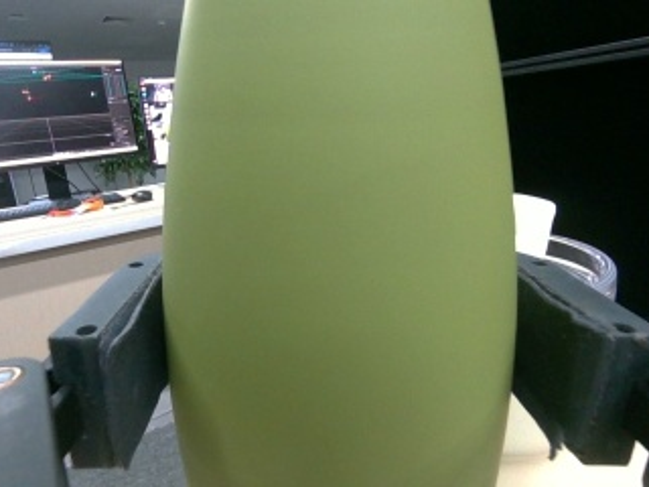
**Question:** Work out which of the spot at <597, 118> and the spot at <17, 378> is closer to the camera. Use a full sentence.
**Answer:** When the spot at <597, 118> and the spot at <17, 378> are compared by distance to the camera, the closer is the spot at <17, 378>.

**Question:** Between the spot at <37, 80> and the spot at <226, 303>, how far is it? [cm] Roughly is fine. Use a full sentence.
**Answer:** The Euclidean distance from the spot at <226, 303> to the spot at <37, 80> measures 177 cm.

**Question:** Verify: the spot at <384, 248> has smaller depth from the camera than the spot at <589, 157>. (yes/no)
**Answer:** Yes

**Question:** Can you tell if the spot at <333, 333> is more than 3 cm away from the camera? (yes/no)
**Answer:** Yes

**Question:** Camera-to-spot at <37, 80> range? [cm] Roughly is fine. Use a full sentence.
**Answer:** Looking through the camera, the spot at <37, 80> is about 143 cm away.

